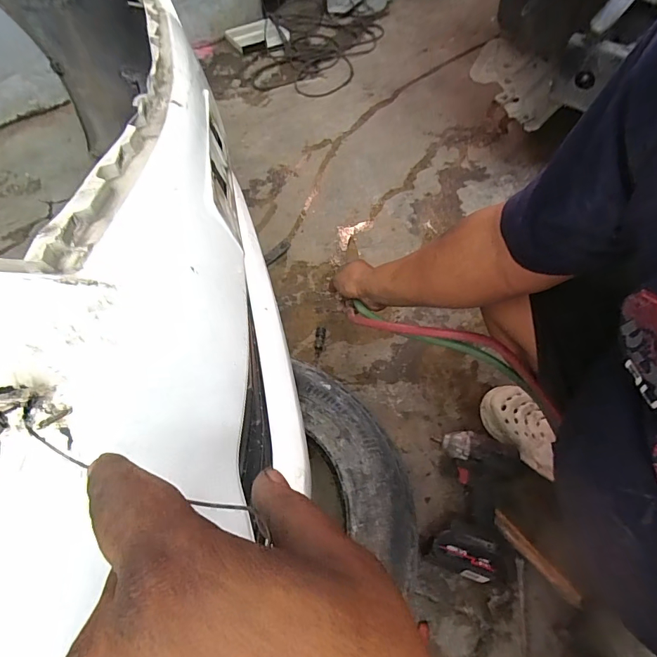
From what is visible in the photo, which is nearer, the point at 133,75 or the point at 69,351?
the point at 69,351

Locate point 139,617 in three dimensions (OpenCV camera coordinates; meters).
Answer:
(-0.043, 0.066, 0.089)

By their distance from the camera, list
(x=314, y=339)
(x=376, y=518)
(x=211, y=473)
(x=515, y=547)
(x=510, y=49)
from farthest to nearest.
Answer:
1. (x=510, y=49)
2. (x=314, y=339)
3. (x=515, y=547)
4. (x=376, y=518)
5. (x=211, y=473)

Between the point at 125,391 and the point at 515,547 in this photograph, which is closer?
the point at 125,391

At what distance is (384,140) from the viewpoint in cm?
134.3

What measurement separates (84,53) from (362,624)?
1.572 m

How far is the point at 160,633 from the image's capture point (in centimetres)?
8.6

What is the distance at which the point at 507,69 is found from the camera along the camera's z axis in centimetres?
110.0

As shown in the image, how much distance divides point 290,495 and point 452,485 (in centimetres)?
66.0

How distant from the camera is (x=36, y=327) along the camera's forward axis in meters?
0.217

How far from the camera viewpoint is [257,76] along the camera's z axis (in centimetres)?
156.4

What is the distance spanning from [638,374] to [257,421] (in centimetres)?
36.4

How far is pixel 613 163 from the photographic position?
0.282m

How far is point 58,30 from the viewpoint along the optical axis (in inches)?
45.81

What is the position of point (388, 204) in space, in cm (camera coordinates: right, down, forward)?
(16.7, -34.6, 114.1)

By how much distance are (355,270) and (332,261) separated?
1.275 ft

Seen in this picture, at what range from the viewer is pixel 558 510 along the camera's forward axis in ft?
2.307

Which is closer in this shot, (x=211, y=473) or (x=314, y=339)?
(x=211, y=473)

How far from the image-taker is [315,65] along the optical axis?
1594mm

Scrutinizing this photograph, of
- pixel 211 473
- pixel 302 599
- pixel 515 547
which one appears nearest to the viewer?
pixel 302 599

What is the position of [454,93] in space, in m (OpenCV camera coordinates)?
(0.456, -0.847, 1.489)

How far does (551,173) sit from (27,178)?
1474 mm
